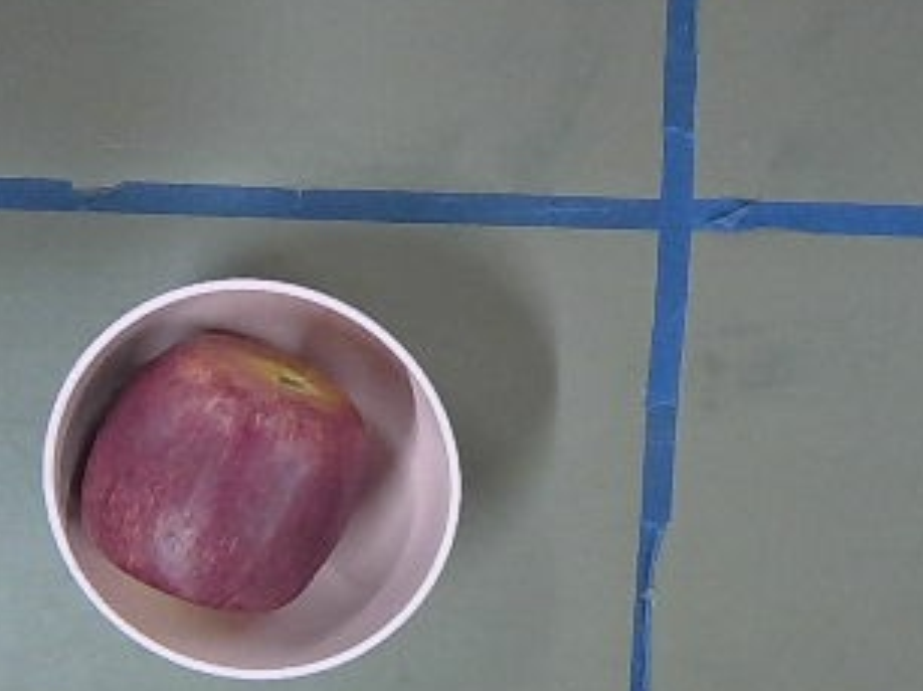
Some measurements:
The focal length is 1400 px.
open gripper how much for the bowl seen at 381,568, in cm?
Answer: 11.9 centimeters.
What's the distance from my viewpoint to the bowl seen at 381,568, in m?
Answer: 0.440 meters.
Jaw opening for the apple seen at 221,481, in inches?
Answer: 3.0 inches.
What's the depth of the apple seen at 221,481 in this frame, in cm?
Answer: 39.7 centimeters.
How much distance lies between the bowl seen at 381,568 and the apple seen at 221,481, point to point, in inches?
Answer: 2.7 inches.
